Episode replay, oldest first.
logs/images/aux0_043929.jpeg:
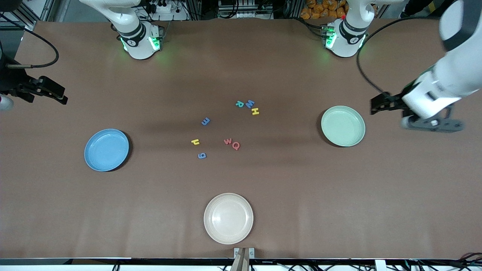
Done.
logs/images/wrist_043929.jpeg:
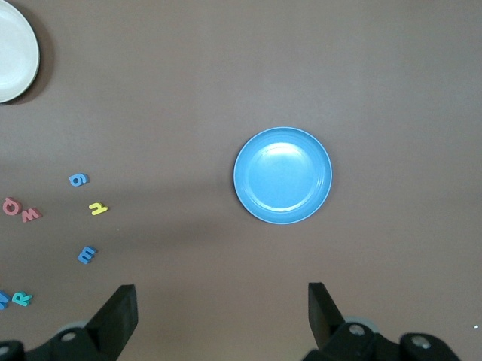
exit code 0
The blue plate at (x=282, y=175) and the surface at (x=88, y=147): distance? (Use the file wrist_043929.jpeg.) ~404 millimeters
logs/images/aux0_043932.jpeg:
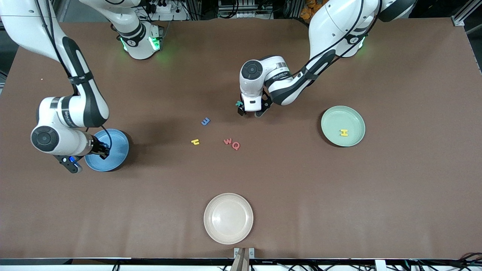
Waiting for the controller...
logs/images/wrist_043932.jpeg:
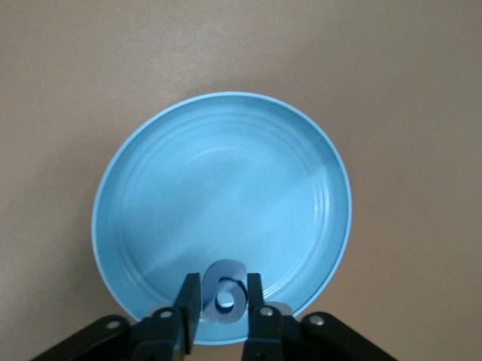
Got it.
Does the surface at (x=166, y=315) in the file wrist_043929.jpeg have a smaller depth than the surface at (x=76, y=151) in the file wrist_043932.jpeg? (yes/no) no
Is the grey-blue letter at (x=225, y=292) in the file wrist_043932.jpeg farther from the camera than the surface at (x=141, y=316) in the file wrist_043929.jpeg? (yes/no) no
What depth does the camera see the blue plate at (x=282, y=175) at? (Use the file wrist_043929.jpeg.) ~602 millimeters
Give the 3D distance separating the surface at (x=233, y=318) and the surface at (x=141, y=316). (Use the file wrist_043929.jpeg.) ~205 millimeters
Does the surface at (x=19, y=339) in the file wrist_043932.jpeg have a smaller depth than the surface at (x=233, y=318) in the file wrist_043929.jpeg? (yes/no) yes
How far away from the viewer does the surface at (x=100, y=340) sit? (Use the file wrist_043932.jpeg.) ~99 millimeters
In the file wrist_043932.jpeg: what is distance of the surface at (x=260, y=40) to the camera ~221 millimeters
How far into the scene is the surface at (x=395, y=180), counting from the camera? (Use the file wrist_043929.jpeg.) ~607 millimeters
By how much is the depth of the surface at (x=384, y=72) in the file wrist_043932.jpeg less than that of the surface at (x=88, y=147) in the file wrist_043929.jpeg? 344 millimeters
